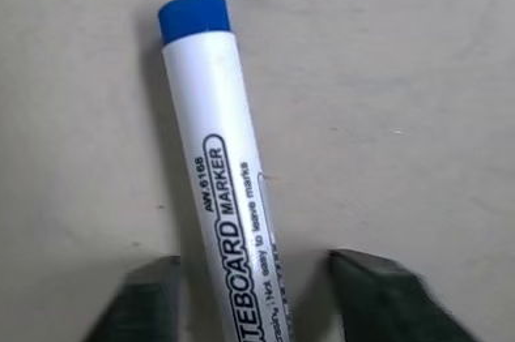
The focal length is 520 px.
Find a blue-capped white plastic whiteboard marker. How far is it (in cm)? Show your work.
Location: (235, 263)
Edges: (209, 269), (277, 254)
Size in pixels = √((277 − 209)² + (269 − 254)²) = 70 px
Physical size ≈ 1.4 cm
Distance = focal length × physical size ÷ size in pixels = 520 × 1.4 ÷ 70 = 10.4 cm
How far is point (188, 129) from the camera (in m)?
0.099
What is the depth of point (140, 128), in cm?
10.7
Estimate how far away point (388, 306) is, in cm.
8.1
